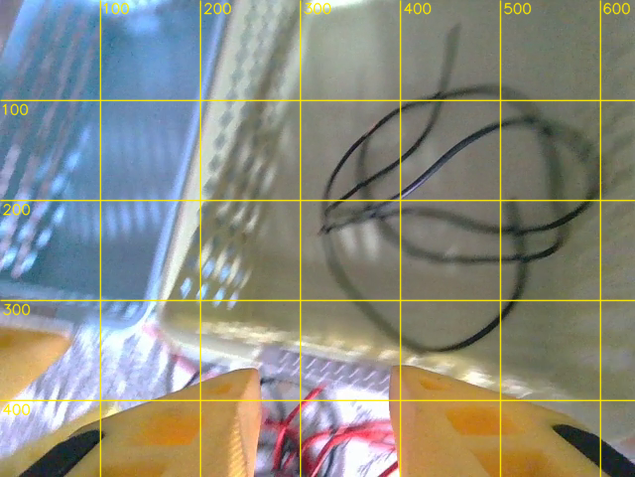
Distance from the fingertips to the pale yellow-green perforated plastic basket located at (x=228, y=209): seventeen centimetres.
